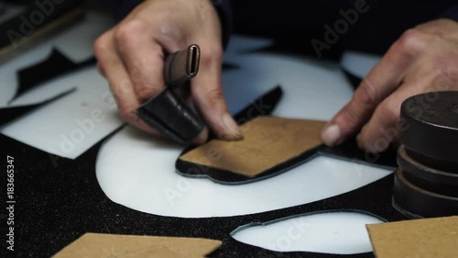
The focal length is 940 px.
The additional distance from the camera to the black knife handle at pixel (171, 104), beyond pixel (428, 150), is 5 in.
From the viewpoint of this photo, the brown cardboard template at pixel (136, 246) is 29 in away.
The camera is separated from the black leather piece at pixel (303, 157) by 34 in.
The distance from the camera to pixel (383, 209) comes out to 31 in.
The range from the camera to pixel (241, 206) is 32 in.
The black knife handle at pixel (171, 104) and the brown cardboard template at pixel (136, 246) are 7 in apart.
The scene depth at pixel (164, 198) is 32 in.
